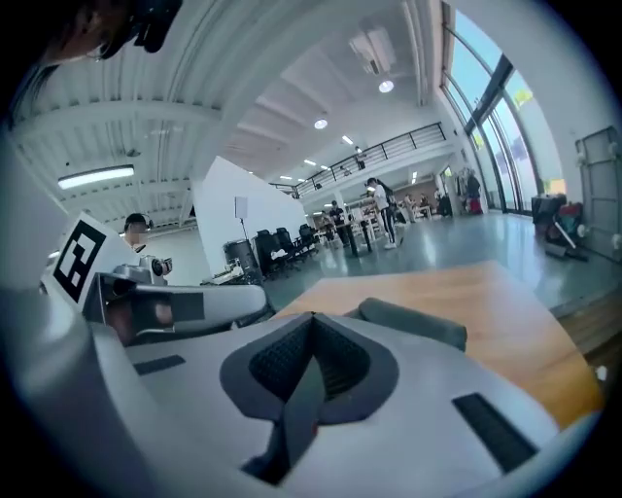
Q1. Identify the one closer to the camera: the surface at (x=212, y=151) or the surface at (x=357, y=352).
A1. The surface at (x=357, y=352)

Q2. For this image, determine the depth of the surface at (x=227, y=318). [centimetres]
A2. Approx. 9 cm

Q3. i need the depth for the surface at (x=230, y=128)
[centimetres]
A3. Approx. 142 cm

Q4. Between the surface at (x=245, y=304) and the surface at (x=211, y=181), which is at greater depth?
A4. The surface at (x=211, y=181)

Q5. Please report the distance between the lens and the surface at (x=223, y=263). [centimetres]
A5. Approx. 266 cm

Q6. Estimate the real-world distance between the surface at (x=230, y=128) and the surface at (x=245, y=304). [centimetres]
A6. Approx. 224 cm

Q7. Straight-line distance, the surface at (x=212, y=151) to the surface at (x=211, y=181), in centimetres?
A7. Approx. 114 cm

